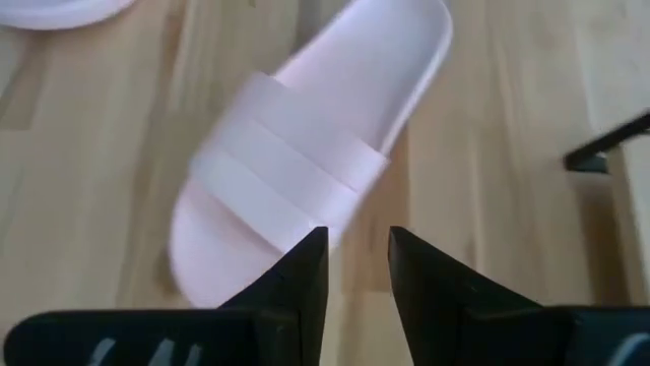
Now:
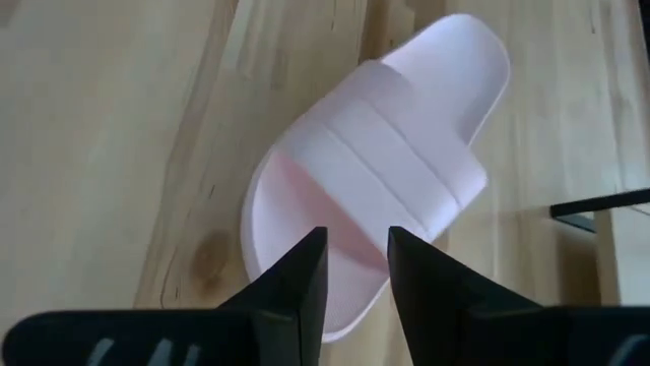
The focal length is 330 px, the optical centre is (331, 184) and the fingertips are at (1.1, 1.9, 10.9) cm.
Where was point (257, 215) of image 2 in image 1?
[181, 227]
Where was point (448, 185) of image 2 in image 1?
[337, 176]
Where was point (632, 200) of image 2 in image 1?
[641, 127]
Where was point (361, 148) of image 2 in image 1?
[247, 161]
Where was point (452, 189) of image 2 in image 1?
[342, 179]
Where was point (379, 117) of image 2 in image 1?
[261, 127]
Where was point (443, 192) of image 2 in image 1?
[333, 184]
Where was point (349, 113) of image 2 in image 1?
[235, 130]
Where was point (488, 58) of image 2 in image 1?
[426, 18]
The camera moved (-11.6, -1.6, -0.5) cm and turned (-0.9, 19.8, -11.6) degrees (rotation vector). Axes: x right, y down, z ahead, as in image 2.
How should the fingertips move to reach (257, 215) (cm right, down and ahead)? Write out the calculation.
In image 1: (181, 227)
Lens distortion: small
Without the rotation = (181, 227) rotated by (0.9, -19.8, 11.6) degrees = (3, 180)
Shift in x = 3 − 257 = -254 px
Pixels from centre = 3 − 331 = -328 px
Depth = (focal length × move right − pixels from centre × move ahead) / shift = (330 × (-11.6) − (-328) × (-0.5)) / (-254) = (-3828 − 164) / (-254) = -3992 / (-254) = 15.7 cm
Right of the camera = (x − centre x) × depth / focal length = (257 − 331) × 15.7 / 330 = -3.5 cm
Down from the camera = (y − centre y) × depth / focal length = (215 − 184) × 15.7 / 330 = 1.5 cm
Offset = (right, down, depth) − fingertips = (-3.5, 1.5, 15.7) − (1.1, 1.9, 10.9) = (-4.6, -0.4, 4.8) cm
Between the fingers? no
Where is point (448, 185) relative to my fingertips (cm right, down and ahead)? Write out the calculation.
In image 1: (337, 176)
Lens distortion: small
Without the rotation = (337, 176) rotated by (0.9, -19.8, 11.6) degrees = (222, 160)
Shift in x = 222 − 448 = -226 px
Pixels from centre = 222 − 331 = -109 px
Depth = (focal length × move right − pixels from centre × move ahead) / shift = (330 × (-11.6) − (-109) × (-0.5)) / (-226) = (-3828 − 54.5) / (-226) = -3882.5 / (-226) = 17.2 cm
Right of the camera = (x − centre x) × depth / focal length = (448 − 331) × 17.2 / 330 = 6.1 cm
Down from the camera = (y − centre y) × depth / focal length = (185 − 184) × 17.2 / 330 = 0.1 cm
Offset = (right, down, depth) − fingertips = (6.1, 0.1, 17.2) − (1.1, 1.9, 10.9) = (5.0, -1.8, 6.3) cm
Between the fingers? no
